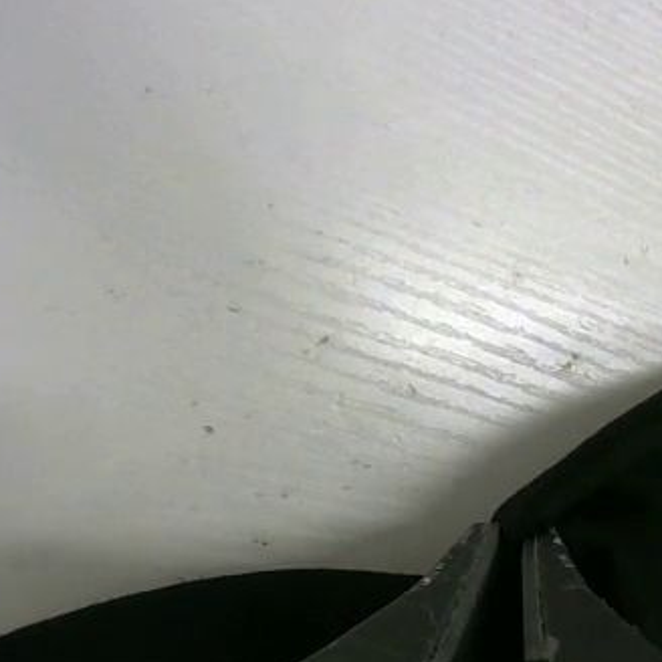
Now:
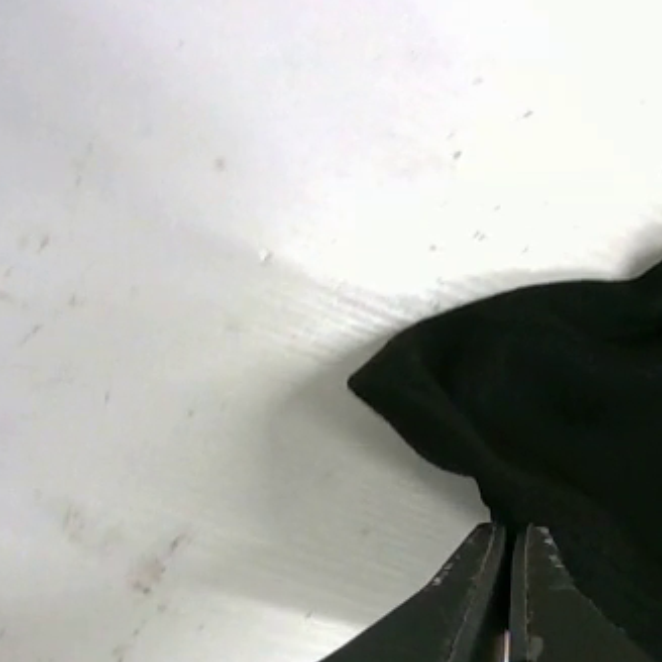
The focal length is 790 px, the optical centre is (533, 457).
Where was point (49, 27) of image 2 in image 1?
out of view
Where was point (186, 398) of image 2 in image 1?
out of view
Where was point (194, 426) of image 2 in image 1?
out of view
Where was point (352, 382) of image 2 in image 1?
out of view
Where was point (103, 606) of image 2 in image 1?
out of view
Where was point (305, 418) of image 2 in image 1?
out of view
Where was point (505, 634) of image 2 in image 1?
on the gripper
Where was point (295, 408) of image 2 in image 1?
out of view
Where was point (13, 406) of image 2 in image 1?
out of view
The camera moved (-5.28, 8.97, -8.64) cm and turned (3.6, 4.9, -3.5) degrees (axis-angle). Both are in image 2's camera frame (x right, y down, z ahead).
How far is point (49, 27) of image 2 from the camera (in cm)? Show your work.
Same point in image 1: out of view, so can't triangulate
Depth ≈ 18.4 cm
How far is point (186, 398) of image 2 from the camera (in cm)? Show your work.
Same point in image 1: out of view, so can't triangulate
Depth ≈ 20.0 cm
